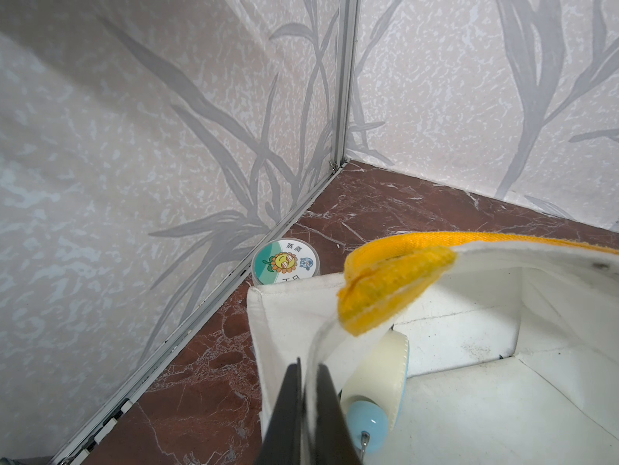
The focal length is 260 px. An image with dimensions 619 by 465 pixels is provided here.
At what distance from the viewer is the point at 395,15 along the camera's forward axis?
1.647 feet

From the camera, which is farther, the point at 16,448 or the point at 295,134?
the point at 295,134

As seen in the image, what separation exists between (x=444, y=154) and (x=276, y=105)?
1.306 ft

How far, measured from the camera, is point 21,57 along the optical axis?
18.4 cm

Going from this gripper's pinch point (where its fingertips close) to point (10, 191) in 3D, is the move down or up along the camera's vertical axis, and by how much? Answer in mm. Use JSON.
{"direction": "up", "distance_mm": 80}

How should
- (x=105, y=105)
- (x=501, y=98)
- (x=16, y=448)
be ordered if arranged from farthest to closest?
1. (x=501, y=98)
2. (x=16, y=448)
3. (x=105, y=105)

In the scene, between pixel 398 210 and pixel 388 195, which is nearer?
pixel 398 210

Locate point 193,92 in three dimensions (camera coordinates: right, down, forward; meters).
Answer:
(-0.137, -0.156, 0.307)

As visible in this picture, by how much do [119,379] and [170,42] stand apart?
0.382 m

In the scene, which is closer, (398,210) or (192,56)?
(192,56)

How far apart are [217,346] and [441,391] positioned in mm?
262

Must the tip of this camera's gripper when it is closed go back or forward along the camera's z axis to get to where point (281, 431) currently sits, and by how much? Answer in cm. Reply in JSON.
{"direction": "back", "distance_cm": 3.0}

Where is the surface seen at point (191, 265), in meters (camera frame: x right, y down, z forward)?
(-0.176, 0.045, 0.388)

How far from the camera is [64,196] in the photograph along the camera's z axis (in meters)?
0.231

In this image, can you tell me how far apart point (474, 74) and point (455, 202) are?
22.8cm

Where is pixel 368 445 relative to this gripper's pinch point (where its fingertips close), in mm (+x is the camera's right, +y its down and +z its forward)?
(49, 114, 120)

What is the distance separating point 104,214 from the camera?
26.4 centimetres

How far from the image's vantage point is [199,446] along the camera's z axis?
0.847 ft

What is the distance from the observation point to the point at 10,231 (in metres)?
0.207

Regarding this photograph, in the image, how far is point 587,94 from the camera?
43.9cm

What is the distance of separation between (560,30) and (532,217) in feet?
0.967

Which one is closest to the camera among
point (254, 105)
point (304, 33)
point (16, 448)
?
point (16, 448)

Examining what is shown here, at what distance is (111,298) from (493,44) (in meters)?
0.693

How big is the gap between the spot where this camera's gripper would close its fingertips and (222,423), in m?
0.241

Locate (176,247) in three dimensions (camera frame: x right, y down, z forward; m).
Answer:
(-0.181, 0.019, 0.355)

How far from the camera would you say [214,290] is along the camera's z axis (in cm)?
44.7

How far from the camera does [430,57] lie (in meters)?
0.513
